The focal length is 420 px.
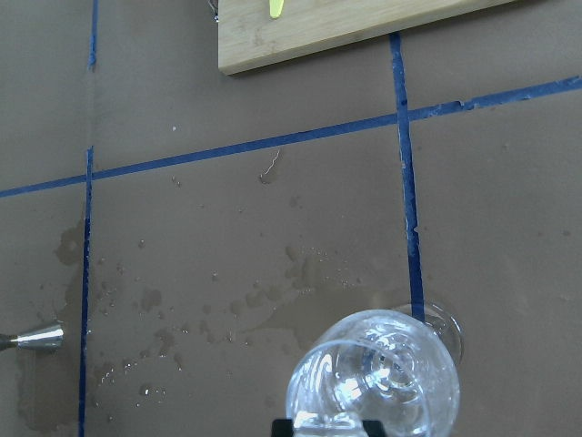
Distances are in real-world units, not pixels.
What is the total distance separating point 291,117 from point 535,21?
22.6 cm

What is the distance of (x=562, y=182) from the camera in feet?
1.061

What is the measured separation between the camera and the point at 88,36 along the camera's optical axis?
0.581 metres

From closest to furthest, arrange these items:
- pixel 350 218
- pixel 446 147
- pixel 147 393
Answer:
pixel 446 147 < pixel 350 218 < pixel 147 393

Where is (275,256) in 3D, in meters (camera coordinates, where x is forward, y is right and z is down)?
(0.418, -0.016, 0.039)

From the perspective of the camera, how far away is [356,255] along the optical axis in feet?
1.261

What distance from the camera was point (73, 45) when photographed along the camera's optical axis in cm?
59.2

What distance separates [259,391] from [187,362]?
8.9 centimetres

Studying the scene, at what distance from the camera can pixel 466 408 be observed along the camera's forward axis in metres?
0.332

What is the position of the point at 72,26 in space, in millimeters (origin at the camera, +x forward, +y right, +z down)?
(599, -314, -272)

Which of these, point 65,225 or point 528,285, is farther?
point 65,225

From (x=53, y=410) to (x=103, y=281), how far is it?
17.5cm

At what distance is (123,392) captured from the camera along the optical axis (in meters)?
0.478

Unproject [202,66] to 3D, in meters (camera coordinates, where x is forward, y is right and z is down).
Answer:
(0.488, -0.104, -0.175)

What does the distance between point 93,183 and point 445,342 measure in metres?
0.453

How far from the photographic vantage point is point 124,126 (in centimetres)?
53.0

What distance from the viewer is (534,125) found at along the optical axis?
337mm

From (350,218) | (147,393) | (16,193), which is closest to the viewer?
(350,218)

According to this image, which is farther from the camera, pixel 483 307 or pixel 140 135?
pixel 140 135

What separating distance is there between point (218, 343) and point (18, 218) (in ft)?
1.231

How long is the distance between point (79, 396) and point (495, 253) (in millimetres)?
489

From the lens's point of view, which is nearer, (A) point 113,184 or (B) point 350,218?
(B) point 350,218

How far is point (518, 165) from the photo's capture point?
0.338m
